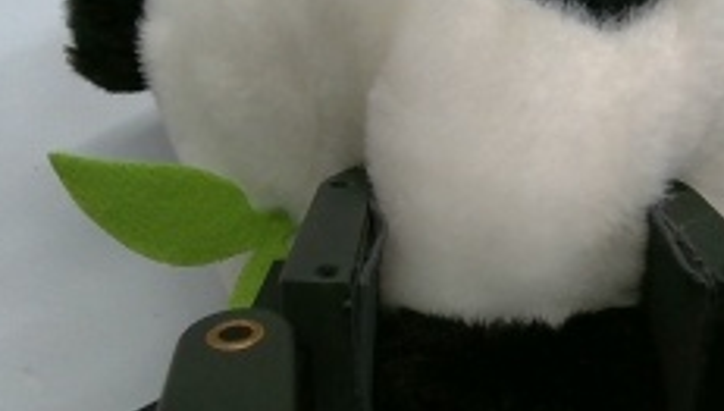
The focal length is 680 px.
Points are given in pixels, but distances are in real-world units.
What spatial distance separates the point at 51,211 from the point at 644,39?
0.13m

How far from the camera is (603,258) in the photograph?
8.4cm

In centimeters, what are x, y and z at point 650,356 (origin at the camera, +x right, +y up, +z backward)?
(3.7, -1.9, -8.4)

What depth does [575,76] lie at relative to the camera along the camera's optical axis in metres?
0.08

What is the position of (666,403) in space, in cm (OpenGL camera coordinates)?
(3.6, -2.4, -7.8)

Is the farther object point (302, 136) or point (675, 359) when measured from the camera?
point (302, 136)

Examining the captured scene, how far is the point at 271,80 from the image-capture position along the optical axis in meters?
0.10

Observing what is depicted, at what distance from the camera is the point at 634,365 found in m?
0.08

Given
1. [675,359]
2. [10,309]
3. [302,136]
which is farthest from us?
[10,309]

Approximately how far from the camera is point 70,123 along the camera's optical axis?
0.573 ft

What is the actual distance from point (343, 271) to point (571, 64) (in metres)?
0.04

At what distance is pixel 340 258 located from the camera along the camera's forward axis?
0.07m

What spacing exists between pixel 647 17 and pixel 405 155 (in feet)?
0.11

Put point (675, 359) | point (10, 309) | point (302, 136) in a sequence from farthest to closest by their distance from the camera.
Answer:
point (10, 309)
point (302, 136)
point (675, 359)

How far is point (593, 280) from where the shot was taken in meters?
0.09

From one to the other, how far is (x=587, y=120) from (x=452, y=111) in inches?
0.63

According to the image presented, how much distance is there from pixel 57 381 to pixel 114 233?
0.04m

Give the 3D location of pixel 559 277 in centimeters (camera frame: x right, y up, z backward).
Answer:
(2.5, -0.9, -8.4)

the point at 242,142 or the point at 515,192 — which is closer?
the point at 515,192

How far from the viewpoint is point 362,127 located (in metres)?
0.10

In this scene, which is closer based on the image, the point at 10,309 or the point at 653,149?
the point at 653,149

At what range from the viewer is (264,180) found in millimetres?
116

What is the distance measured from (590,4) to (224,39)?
0.05m
